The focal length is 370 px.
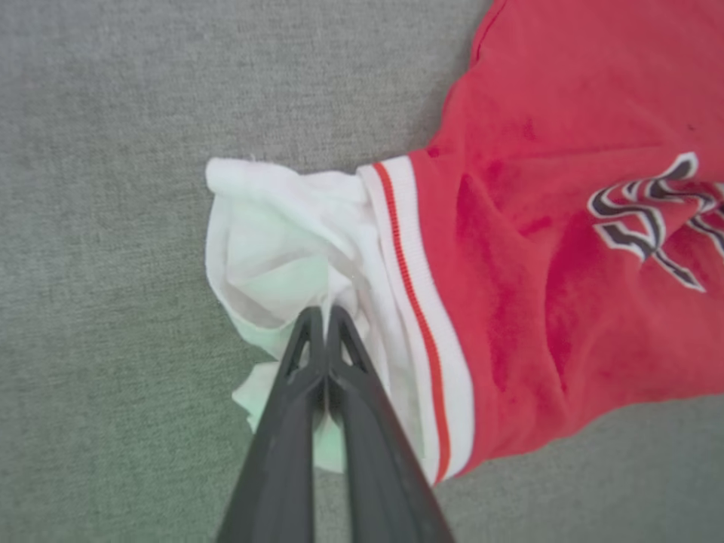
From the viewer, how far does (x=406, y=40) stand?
5.64 inches

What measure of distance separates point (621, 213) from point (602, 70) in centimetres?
6.5

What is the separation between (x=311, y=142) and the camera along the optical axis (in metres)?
0.129

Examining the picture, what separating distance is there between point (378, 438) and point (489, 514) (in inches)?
4.39

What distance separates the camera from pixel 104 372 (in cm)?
10.6

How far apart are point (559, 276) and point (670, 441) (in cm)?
10.3

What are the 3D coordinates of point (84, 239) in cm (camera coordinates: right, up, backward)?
(-8.6, 1.0, -10.6)

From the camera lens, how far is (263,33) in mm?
129

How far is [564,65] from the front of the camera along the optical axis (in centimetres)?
15.5

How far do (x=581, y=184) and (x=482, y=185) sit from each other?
38mm

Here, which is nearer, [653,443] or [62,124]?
[62,124]

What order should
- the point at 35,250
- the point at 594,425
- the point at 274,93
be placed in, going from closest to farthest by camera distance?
the point at 35,250 < the point at 274,93 < the point at 594,425

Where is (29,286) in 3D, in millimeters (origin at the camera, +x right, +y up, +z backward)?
(-101, -5, -101)

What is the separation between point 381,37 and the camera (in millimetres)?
141

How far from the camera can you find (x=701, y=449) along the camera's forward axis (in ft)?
0.576

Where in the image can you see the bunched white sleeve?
[268, 240]

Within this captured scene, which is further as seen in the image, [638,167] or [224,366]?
[638,167]

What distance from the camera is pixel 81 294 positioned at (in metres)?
0.105
